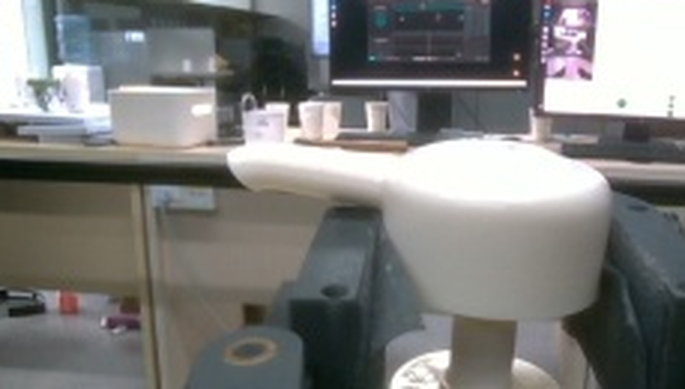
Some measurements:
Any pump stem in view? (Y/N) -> Y
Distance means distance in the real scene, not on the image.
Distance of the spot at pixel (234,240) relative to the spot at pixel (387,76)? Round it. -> About 68cm, straight-line.
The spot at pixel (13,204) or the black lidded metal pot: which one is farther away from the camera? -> I can't see the black lidded metal pot here.
